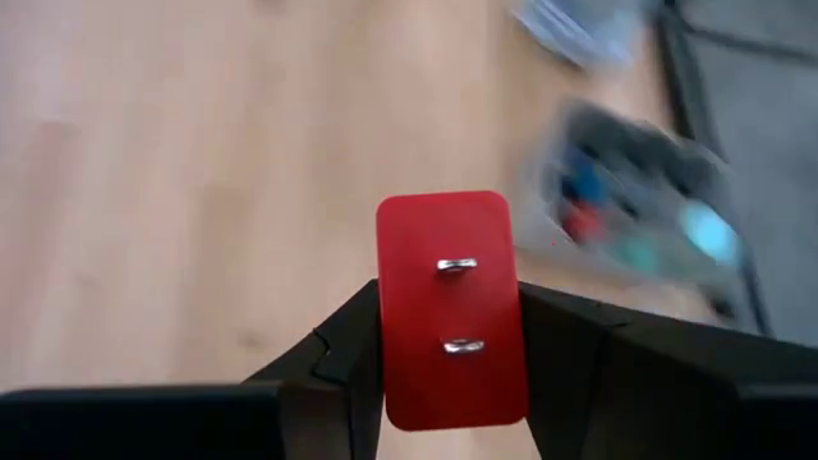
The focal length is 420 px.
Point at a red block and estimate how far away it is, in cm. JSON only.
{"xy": [450, 307], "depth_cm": 8.3}
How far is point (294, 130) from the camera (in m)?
0.385
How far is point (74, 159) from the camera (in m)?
0.329
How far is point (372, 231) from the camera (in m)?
0.376
